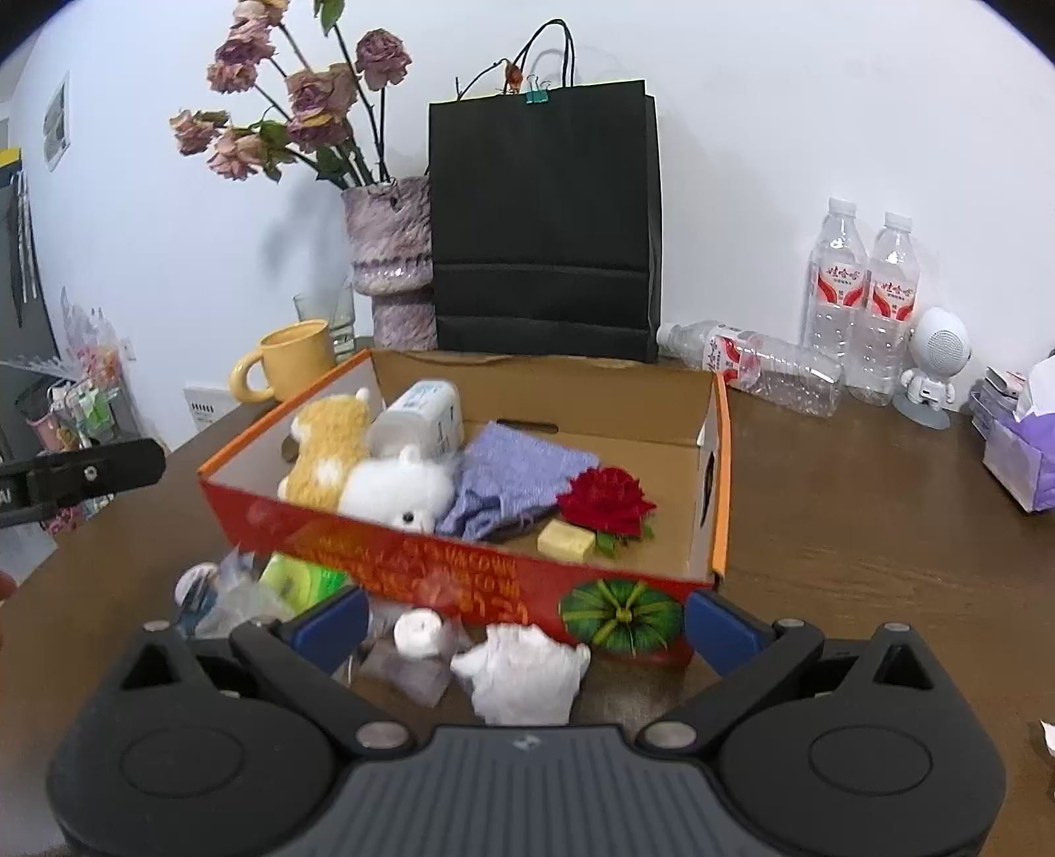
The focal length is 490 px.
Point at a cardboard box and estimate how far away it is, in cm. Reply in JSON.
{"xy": [650, 420], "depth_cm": 40.1}
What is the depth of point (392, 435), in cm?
33.5
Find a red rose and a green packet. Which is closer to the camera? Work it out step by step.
Red rose: pixel (606, 501), depth ≈ 30.0 cm
Green packet: pixel (302, 584), depth ≈ 26.0 cm
Depths: 26.0 < 30.0
Closer: green packet
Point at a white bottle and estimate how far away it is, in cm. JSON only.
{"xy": [837, 260], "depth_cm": 41.0}
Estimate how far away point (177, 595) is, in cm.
27.3
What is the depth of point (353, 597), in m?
0.12
